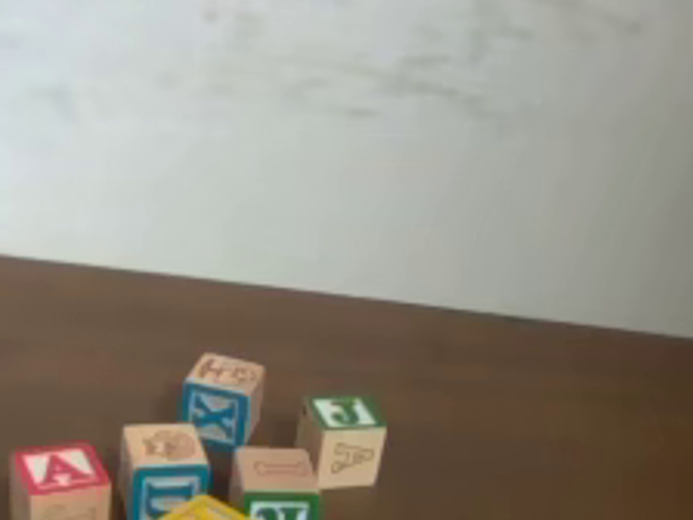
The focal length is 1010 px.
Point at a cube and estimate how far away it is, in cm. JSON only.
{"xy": [60, 502], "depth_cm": 36.6}
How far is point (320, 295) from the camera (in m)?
0.64
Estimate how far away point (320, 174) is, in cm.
61.3
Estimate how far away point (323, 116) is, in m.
0.60
